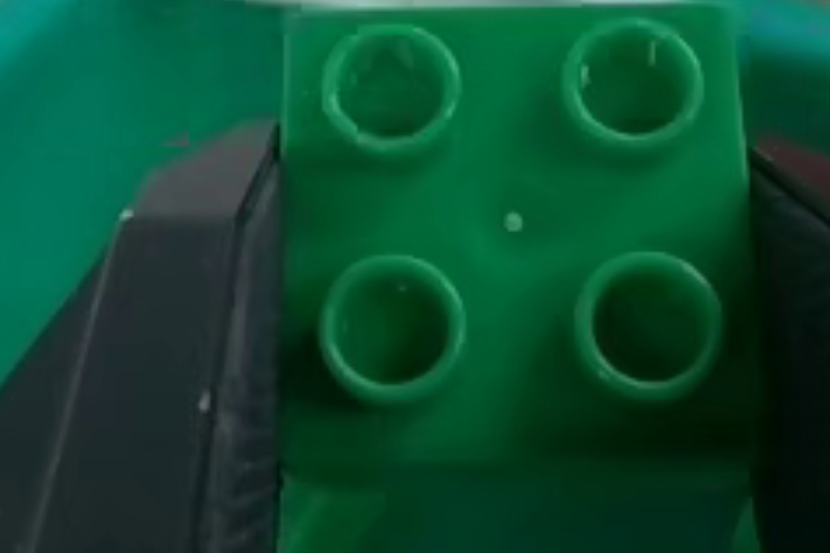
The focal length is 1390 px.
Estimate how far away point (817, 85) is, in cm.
15.2
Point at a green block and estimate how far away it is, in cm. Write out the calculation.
Pixel: (520, 180)
Edges: (511, 12), (520, 456)
Size in the image = sqrt((520 - 511)^2 + (456 - 12)^2) = 444 px
Physical size ≈ 3.0 cm
Depth = focal length * physical size / size in the image = 1390 * 3.0 / 444 = 9.4 cm
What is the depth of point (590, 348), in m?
0.087
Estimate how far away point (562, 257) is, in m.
0.092
